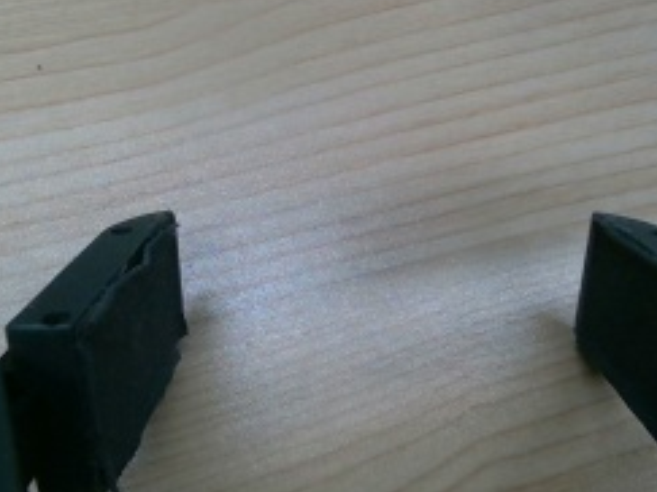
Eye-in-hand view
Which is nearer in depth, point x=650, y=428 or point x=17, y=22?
point x=650, y=428
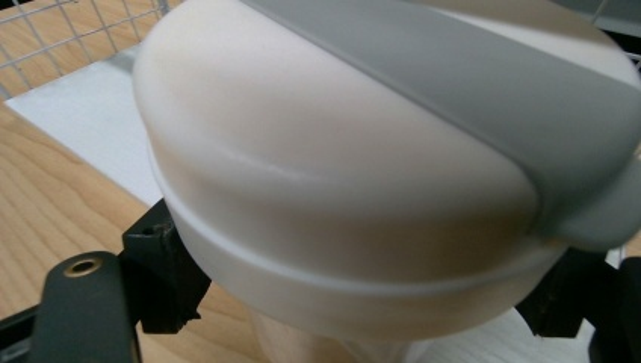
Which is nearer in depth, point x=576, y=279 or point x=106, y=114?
point x=576, y=279
